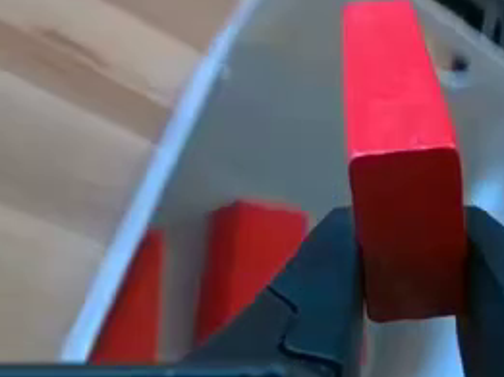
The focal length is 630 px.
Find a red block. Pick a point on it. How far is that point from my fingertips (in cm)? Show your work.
Where the fingertips would meet: at (406, 233), depth ≈ 10.9 cm
Red block: at (398, 124), depth ≈ 8.7 cm
Forward = object depth - fingertip depth = 8.7 - 10.9 = -2.2 cm
Right of the fingertips ≈ -0.3 cm
Down from the fingertips ≈ -1.9 cm
Total distance = sqrt(forward^2 + right^2 + down^2) = sqrt((-2.2)^2 + (-0.3)^2 + (-1.9)^2) = 2.9 cm
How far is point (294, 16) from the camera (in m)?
0.24
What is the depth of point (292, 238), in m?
0.24
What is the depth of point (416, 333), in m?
0.28
